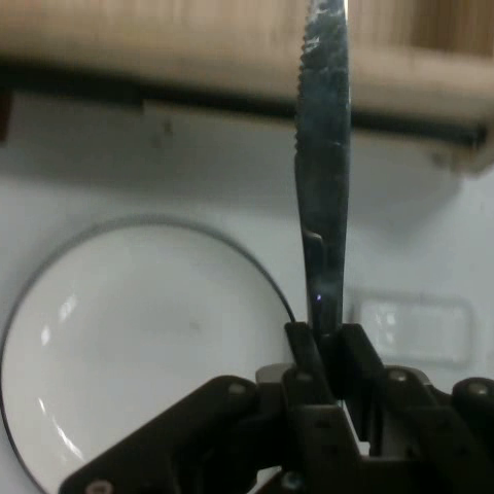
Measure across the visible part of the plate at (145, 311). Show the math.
True span ≈ 17.2 cm
Opposite edges: (1, 404), (254, 262)
Span in the image = √((254 - 1)² + (404 - 262)²) = 290 px
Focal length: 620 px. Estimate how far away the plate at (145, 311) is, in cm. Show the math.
Distance from the camera = focal length · true span / span in the image = 620 · 17.2 / 290 = 36.8 cm
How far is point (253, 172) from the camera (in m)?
0.392
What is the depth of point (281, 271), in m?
0.384
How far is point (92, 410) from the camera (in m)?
0.377
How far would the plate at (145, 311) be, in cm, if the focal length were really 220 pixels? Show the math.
Distance from the camera = focal length · true span / span in the image = 220 · 17.2 / 290 = 13.0 cm
